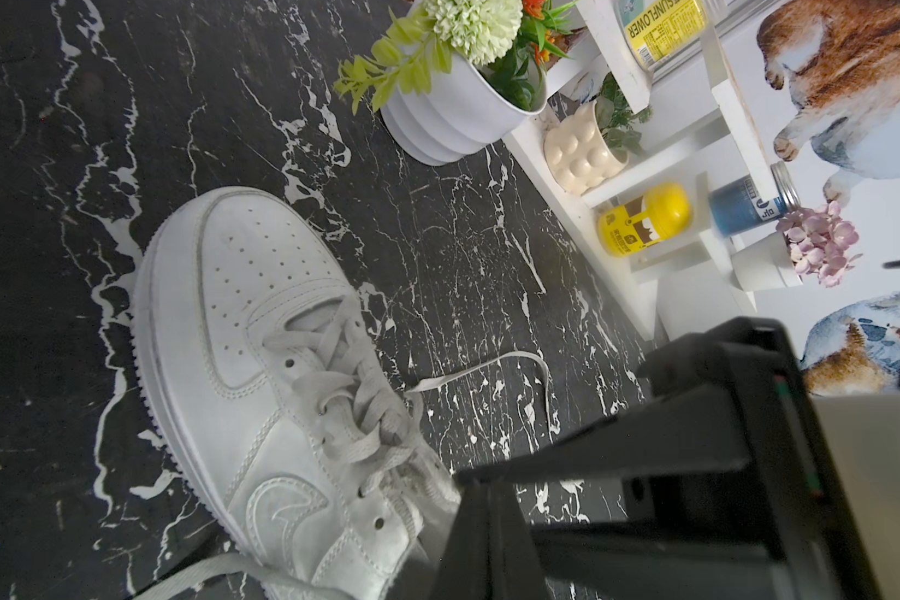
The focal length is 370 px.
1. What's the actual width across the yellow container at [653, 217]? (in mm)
About 66 mm across.
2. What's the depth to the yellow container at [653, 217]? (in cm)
That's 50.6 cm.
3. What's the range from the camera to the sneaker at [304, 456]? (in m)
Roughly 0.159 m from the viewpoint.
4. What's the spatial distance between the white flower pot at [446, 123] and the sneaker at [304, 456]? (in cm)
It's about 24.8 cm.
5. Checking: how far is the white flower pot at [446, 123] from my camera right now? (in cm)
It's 30.2 cm away.
